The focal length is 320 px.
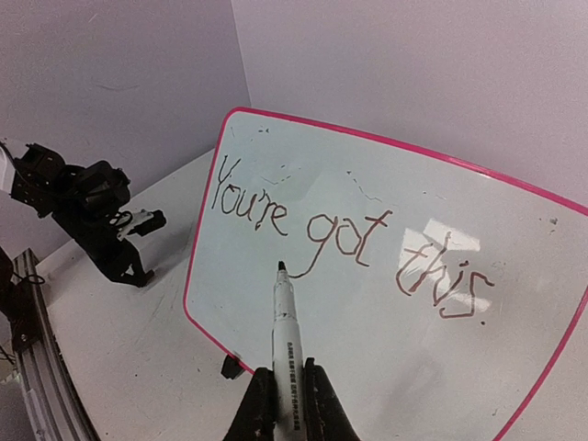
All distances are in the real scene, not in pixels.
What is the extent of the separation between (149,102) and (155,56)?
0.120 meters

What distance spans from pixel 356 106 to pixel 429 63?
213 mm

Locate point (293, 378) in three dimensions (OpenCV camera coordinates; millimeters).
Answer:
(2, 46, 85)

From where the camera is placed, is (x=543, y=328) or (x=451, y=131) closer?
(x=543, y=328)

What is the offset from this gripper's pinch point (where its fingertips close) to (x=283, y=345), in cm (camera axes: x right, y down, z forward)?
(-0.4, -1.1, 0.3)

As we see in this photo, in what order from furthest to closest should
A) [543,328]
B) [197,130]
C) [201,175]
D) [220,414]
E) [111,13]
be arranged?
[197,130] > [201,175] > [111,13] > [220,414] > [543,328]

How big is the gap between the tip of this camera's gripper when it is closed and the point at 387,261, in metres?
0.192

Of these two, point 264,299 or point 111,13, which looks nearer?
point 264,299

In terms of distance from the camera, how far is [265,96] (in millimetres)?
885

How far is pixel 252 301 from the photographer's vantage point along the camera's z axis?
0.361m

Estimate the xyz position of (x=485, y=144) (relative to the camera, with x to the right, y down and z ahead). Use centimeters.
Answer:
(36.3, -14.0, 49.2)

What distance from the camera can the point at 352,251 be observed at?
28.6cm

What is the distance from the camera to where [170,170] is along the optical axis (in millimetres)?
846

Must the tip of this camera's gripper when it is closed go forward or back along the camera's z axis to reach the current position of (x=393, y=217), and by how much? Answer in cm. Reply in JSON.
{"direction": "forward", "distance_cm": 16.8}

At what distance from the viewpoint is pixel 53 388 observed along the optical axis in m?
0.357

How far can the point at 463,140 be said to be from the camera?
1.714ft

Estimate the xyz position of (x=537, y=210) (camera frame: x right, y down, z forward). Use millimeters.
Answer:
(190, -8, 189)

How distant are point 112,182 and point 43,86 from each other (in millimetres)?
388

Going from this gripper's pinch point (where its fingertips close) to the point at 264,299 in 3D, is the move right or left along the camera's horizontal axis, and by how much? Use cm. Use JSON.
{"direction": "left", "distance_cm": 3.0}

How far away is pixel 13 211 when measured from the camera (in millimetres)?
546

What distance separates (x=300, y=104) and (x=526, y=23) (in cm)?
58.7

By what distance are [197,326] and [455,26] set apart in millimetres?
626

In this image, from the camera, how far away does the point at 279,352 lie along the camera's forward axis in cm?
9.5

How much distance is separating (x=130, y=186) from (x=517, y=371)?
0.864 metres

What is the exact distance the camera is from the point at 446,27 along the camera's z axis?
16.34 inches

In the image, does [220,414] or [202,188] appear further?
[202,188]

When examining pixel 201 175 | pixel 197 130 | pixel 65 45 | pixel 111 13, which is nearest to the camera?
pixel 65 45
